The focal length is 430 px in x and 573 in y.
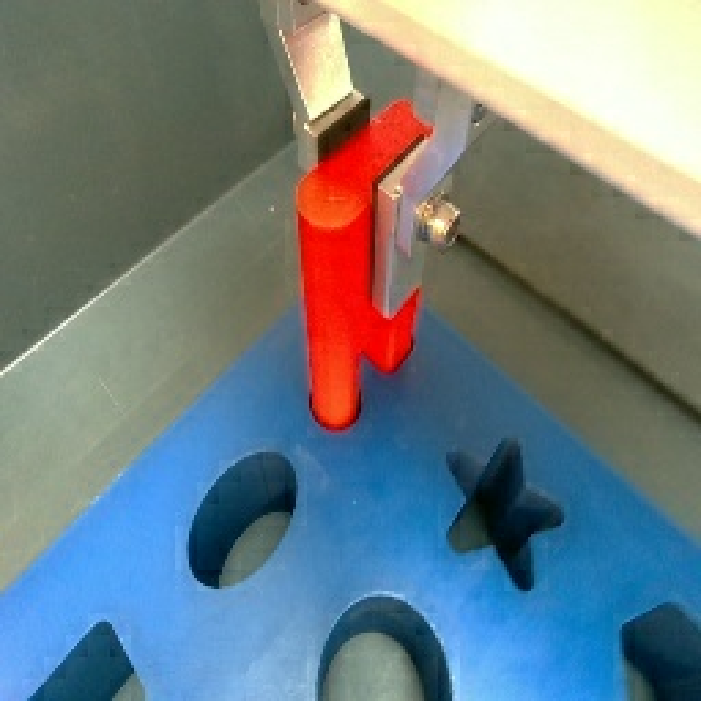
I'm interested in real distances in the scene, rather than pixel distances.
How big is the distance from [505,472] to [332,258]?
4.51 inches

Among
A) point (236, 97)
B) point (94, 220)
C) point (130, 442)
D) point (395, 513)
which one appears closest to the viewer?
point (395, 513)

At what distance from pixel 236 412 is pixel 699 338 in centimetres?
24.7

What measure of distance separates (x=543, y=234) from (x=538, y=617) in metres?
0.186

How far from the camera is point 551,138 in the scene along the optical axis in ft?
0.223

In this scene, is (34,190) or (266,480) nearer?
(266,480)

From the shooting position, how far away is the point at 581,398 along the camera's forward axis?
0.245 metres

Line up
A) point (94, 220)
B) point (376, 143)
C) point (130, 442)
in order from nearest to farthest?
1. point (376, 143)
2. point (130, 442)
3. point (94, 220)

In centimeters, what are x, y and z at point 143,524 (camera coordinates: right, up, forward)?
(-7.4, -4.9, 15.8)

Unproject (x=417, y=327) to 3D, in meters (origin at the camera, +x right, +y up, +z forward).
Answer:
(0.036, 0.008, 0.204)

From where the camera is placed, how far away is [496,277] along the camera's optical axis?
0.288 meters

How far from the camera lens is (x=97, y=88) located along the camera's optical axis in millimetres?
241

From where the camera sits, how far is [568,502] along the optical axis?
16.5 cm

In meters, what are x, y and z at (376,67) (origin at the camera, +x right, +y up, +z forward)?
(0.025, 0.159, 0.318)

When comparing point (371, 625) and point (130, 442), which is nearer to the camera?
point (371, 625)

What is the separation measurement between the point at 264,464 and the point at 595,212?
0.728ft

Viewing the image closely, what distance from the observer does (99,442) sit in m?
0.227

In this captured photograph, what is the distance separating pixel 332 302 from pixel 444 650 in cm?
9.4

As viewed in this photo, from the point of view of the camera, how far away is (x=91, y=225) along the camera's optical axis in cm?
26.2

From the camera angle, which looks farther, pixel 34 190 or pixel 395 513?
pixel 34 190

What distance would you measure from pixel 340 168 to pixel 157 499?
0.376 ft

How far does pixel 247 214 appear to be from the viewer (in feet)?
1.026

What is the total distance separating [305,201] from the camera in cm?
12.2
